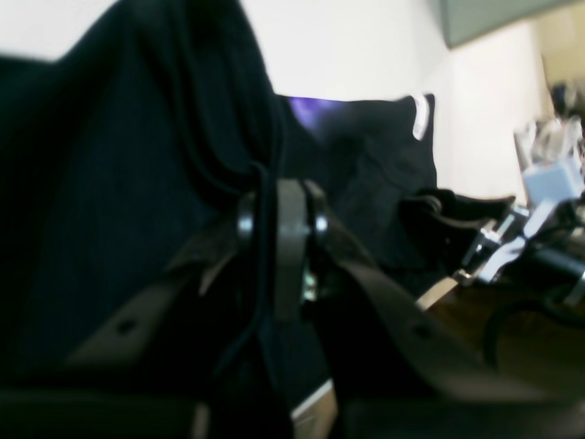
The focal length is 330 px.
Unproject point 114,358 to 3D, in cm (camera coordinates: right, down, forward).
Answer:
(-2.9, 2.3, 5.2)

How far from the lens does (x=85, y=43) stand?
168 millimetres

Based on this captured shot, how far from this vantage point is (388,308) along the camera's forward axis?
70 millimetres

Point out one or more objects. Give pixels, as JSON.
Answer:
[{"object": "T-shirt", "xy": [60, 213]}]

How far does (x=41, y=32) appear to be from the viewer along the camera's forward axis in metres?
0.159

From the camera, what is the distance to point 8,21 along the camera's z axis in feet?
0.491

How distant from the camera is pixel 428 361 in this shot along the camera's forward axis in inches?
2.27

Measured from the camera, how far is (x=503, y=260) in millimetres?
319

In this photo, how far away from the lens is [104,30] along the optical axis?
0.174m

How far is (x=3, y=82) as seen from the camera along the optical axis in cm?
14.7

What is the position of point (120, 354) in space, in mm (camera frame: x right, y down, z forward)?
(-29, 23, 53)
